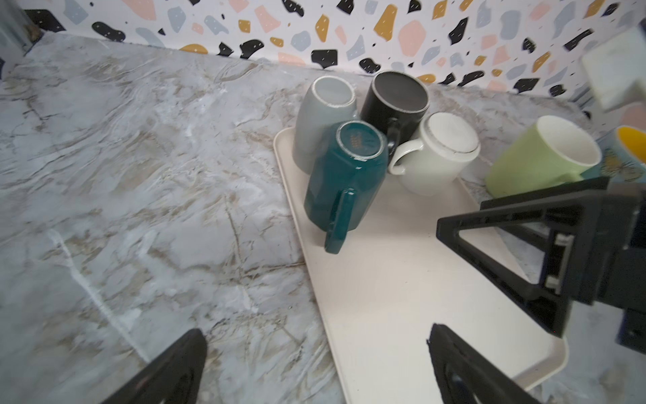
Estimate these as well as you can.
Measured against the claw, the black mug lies right.
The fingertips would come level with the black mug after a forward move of 0.235 m.
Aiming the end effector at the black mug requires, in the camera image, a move up.
